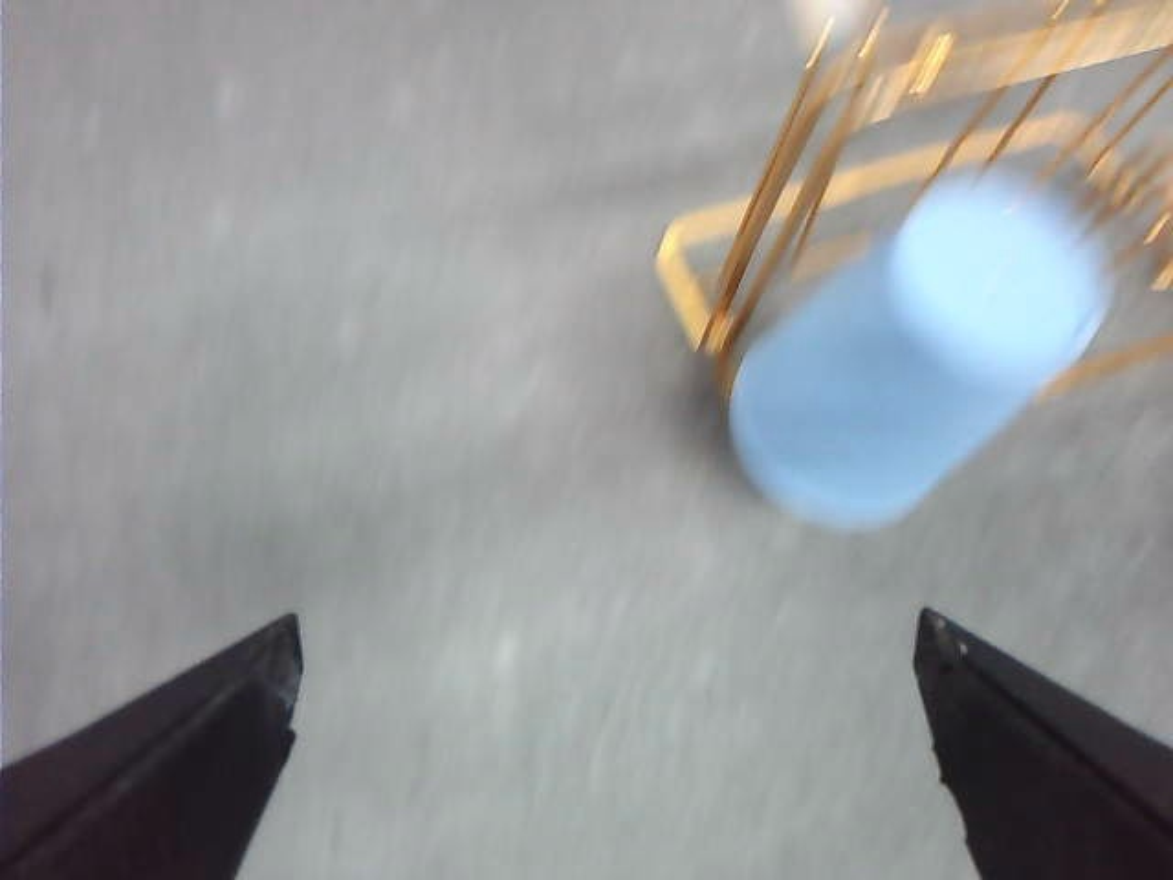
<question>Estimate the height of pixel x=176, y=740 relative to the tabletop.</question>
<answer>~25.0 centimetres</answer>
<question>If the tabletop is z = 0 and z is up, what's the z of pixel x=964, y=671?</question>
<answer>~24.2 centimetres</answer>
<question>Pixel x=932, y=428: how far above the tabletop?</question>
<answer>~11.0 centimetres</answer>
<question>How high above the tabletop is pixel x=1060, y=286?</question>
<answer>~14.5 centimetres</answer>
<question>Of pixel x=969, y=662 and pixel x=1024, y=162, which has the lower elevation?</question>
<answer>pixel x=1024, y=162</answer>
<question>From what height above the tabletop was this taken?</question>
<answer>~33.7 centimetres</answer>
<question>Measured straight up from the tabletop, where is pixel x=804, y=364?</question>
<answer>~8.8 centimetres</answer>
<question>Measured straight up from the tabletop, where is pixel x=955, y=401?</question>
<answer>~12.6 centimetres</answer>
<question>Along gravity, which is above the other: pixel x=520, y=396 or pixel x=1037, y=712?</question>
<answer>pixel x=1037, y=712</answer>
